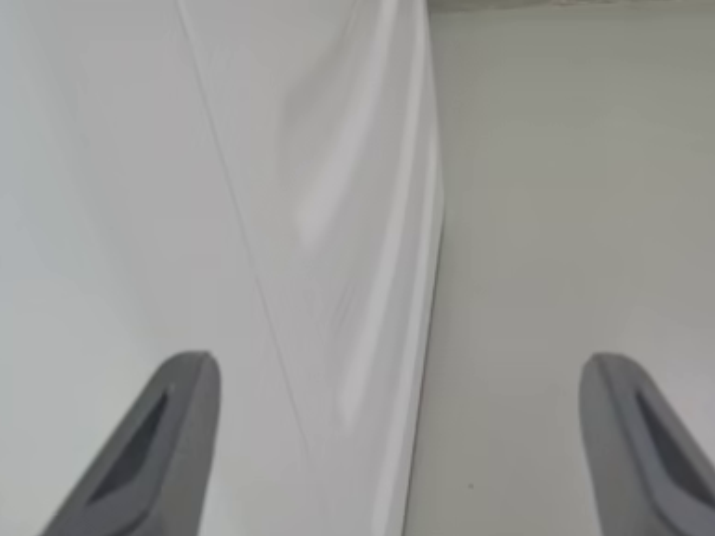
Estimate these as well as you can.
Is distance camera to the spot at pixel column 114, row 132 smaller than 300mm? yes
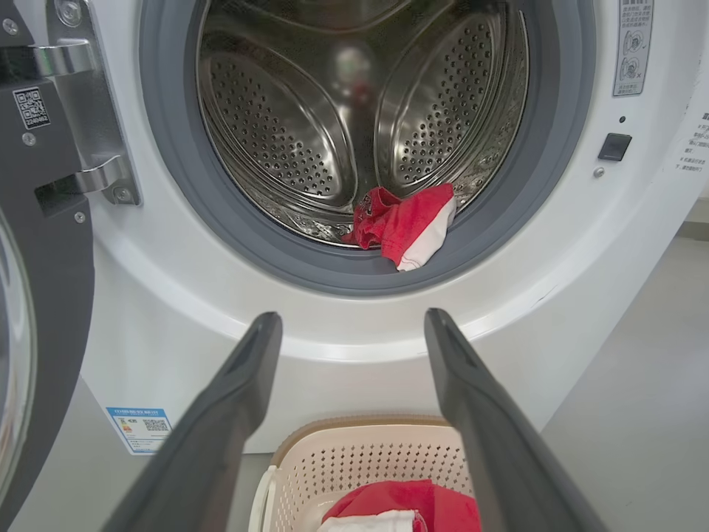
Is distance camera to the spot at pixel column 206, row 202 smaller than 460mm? yes
